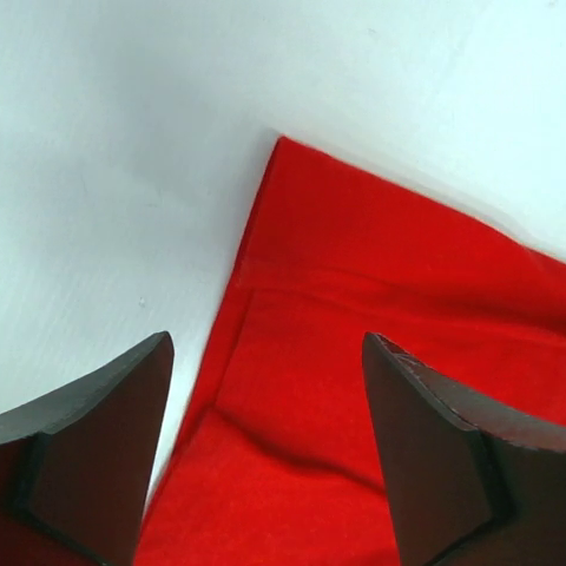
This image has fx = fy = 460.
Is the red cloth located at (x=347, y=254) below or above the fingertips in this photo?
above
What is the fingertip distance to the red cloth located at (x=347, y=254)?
approx. 0.065 m
